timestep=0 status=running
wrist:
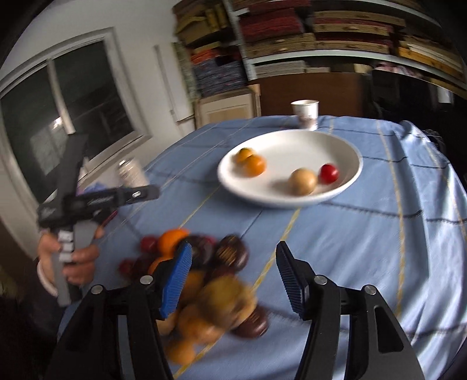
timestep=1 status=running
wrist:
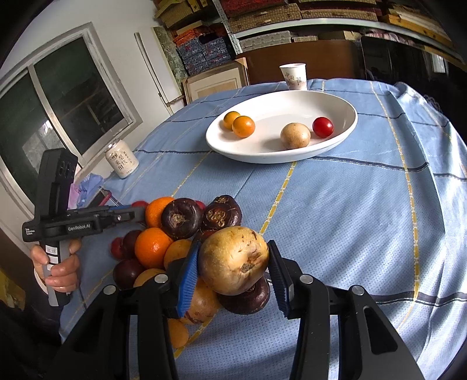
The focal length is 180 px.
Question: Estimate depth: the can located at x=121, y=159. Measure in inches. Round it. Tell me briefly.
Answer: The can located at x=121, y=159 sits about 14 in away.

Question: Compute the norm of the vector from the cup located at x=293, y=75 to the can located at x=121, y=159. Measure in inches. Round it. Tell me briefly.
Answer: Around 19 in.

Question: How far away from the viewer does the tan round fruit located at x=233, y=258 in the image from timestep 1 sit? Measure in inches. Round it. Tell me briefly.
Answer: 4 in, roughly.

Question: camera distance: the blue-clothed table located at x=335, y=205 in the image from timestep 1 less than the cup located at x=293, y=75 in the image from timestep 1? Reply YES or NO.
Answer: YES

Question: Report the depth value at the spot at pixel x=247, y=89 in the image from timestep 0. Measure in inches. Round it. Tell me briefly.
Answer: Roughly 49 in from the viewpoint.

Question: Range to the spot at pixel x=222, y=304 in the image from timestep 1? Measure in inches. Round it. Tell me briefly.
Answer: Close to 5 in.

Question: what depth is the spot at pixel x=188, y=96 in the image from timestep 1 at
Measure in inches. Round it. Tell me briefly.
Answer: About 57 in from the camera.

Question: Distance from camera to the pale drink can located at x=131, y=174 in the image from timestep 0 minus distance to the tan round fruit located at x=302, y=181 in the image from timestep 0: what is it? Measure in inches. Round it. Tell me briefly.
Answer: It's 6 in deeper.

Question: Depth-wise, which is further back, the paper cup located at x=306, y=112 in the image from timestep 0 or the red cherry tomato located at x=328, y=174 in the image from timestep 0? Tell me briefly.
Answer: It would be the paper cup.

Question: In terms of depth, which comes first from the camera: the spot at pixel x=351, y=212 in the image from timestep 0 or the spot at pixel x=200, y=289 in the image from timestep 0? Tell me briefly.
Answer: The spot at pixel x=200, y=289 in the image from timestep 0 is closer.

